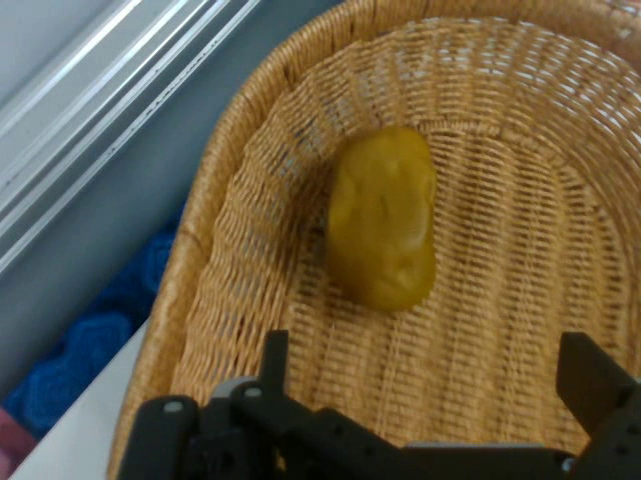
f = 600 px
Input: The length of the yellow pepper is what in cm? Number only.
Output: 8.9
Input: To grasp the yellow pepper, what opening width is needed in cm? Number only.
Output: 4.9
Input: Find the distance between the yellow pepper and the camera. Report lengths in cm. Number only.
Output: 27.7
